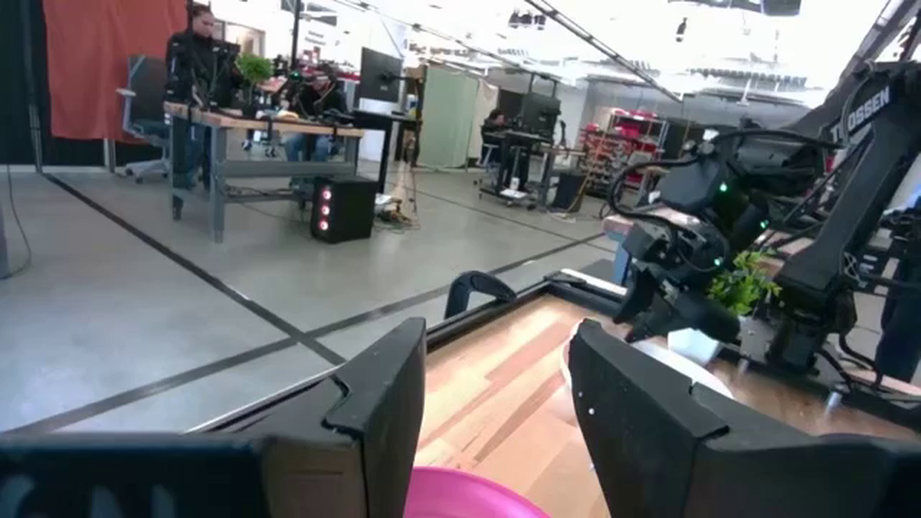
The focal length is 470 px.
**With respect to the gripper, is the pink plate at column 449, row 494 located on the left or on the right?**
Left

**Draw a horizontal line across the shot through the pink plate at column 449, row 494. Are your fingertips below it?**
No

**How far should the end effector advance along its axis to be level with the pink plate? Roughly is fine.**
6 inches

